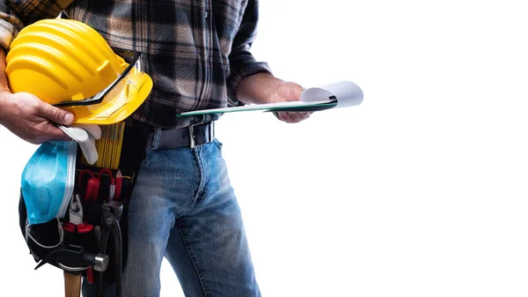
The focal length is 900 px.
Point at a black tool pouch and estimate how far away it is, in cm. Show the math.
Pixel: (92, 218)
Edge pixels: (59, 267), (147, 129)
Apparent span = √((147 - 59)² + (267 - 129)²) = 164 px
True span ≈ 33.3 cm
Depth = focal length × true span / apparent span = 900 × 33.3 / 164 = 182.7 cm
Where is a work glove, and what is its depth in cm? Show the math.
Pixel: (84, 138)
Edge pixels: (73, 124), (98, 157)
Apparent span = √((98 - 73)² + (157 - 124)²) = 41 px
True span ≈ 7.8 cm
Depth = focal length × true span / apparent span = 900 × 7.8 / 41 = 171.2 cm
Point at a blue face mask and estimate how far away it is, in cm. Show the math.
Pixel: (49, 181)
Edge pixels: (37, 223), (60, 141)
Apparent span = √((60 - 37)² + (223 - 141)²) = 85 px
True span ≈ 16.6 cm
Depth = focal length × true span / apparent span = 900 × 16.6 / 85 = 175.8 cm
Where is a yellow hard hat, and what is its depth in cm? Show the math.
Pixel: (76, 71)
Edge pixels: (11, 45), (144, 100)
Apparent span = √((144 - 11)² + (100 - 45)²) = 144 px
True span ≈ 27.3 cm
Depth = focal length × true span / apparent span = 900 × 27.3 / 144 = 170.6 cm
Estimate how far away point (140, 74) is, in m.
1.81
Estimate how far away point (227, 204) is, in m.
2.08
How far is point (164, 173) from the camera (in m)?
1.91
